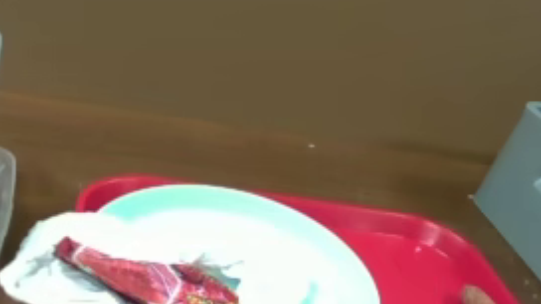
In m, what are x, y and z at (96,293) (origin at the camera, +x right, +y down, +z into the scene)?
(-0.092, 0.074, 0.329)

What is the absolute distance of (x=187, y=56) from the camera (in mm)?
602

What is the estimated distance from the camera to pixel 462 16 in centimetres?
63.7

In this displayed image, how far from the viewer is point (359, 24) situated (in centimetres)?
62.0

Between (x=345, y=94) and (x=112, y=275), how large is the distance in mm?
373

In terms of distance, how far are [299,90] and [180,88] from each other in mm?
116

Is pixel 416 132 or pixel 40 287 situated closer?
pixel 40 287

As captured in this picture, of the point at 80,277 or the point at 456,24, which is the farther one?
the point at 456,24

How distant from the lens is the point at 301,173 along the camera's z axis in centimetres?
58.2

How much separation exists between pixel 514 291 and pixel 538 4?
29.6 centimetres

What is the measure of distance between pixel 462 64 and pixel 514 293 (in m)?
0.255

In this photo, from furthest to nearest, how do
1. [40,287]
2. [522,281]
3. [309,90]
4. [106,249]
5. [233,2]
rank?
[309,90] > [233,2] > [522,281] > [106,249] > [40,287]

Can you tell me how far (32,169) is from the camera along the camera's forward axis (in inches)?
18.65

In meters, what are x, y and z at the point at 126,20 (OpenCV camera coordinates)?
(-0.130, -0.117, 0.575)

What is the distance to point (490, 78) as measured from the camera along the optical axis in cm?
67.5

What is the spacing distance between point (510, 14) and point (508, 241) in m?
0.224

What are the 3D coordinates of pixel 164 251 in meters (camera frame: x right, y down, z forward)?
(-0.065, 0.060, 0.385)

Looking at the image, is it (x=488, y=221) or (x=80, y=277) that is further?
(x=488, y=221)

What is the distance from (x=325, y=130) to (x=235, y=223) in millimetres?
236

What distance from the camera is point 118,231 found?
380 mm

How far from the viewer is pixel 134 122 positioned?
59.0 cm

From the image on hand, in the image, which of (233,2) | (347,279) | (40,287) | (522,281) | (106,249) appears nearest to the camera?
(40,287)

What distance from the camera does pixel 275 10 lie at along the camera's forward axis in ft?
1.963
